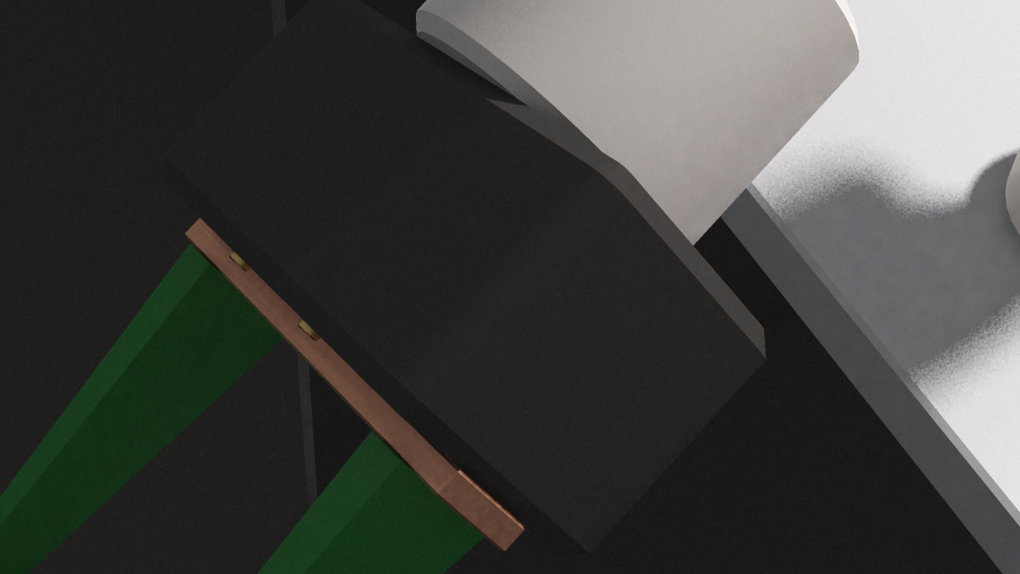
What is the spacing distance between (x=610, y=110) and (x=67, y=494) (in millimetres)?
148

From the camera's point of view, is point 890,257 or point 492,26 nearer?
point 492,26

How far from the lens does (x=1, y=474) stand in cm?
148.8

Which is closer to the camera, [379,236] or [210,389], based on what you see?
[379,236]

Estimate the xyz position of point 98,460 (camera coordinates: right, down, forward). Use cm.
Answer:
(-8.8, 3.7, 40.5)

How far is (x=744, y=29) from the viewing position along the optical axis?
350mm

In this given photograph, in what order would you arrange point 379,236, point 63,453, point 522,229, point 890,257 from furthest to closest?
point 890,257 → point 63,453 → point 379,236 → point 522,229

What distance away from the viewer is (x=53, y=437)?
40.4 cm

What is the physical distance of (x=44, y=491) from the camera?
40.2 cm

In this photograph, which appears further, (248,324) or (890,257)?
(890,257)

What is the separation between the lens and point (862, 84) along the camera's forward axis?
0.686m

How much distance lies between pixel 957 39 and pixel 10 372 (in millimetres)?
1034

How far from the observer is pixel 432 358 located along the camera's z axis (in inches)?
12.39

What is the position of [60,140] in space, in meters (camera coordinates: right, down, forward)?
(-0.404, -0.132, 1.703)

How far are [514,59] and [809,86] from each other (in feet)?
0.195

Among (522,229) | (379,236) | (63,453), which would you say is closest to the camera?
(522,229)

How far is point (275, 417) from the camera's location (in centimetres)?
153.3

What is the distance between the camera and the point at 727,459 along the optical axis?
152.8 centimetres

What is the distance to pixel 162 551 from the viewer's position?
1454mm

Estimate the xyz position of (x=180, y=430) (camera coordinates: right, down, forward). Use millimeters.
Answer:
(-72, 31, 413)

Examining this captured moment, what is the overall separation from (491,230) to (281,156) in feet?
0.227

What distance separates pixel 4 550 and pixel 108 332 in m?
1.195

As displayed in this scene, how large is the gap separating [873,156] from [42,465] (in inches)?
14.04
